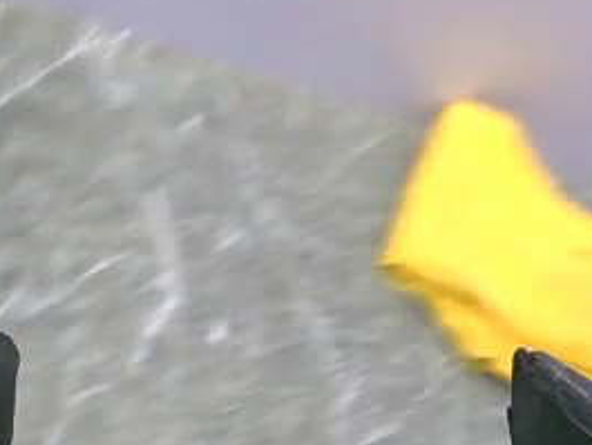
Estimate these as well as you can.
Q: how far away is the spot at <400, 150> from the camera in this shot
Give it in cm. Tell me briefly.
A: The z-distance from the camera to the spot at <400, 150> is 86.2 centimeters.
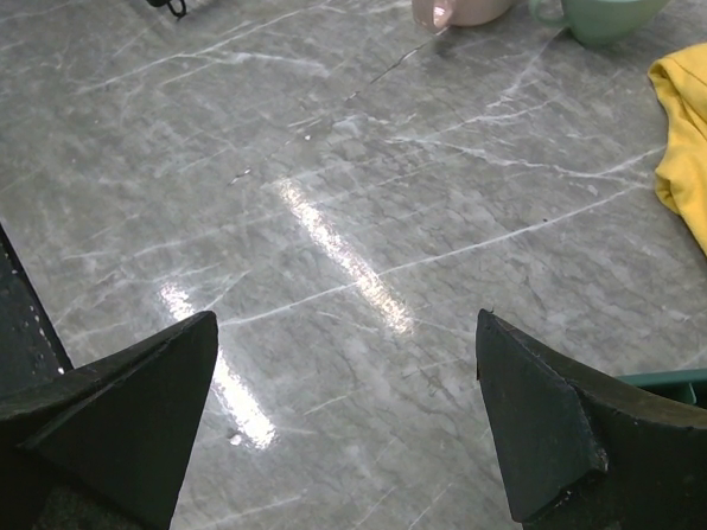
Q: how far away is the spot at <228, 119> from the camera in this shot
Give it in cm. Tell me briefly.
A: The z-distance from the camera to the spot at <228, 119> is 41.9 centimeters.
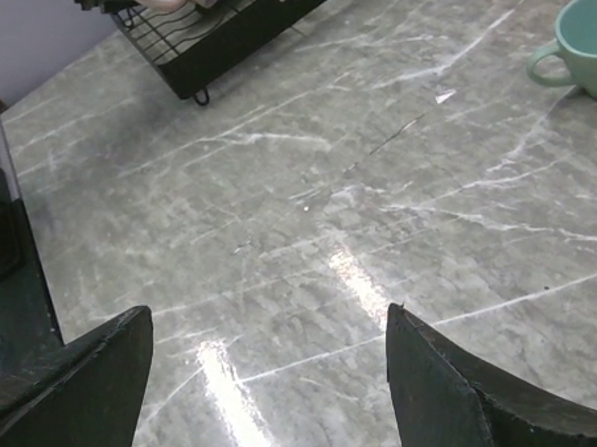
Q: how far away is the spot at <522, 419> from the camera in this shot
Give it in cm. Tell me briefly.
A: The z-distance from the camera to the spot at <522, 419> is 6.8 centimeters.
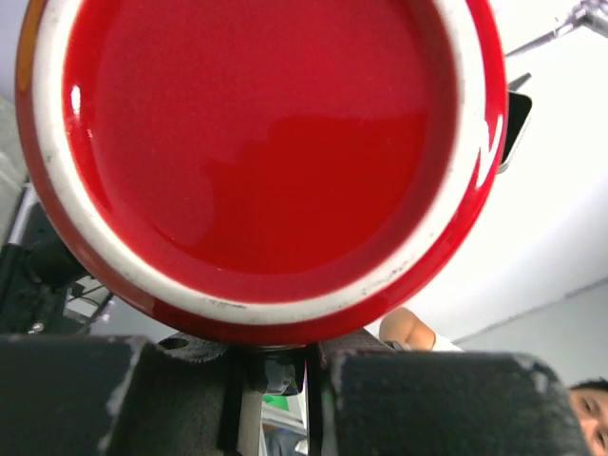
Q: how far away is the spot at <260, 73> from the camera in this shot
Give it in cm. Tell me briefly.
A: The z-distance from the camera to the spot at <260, 73> is 7.7 centimeters.
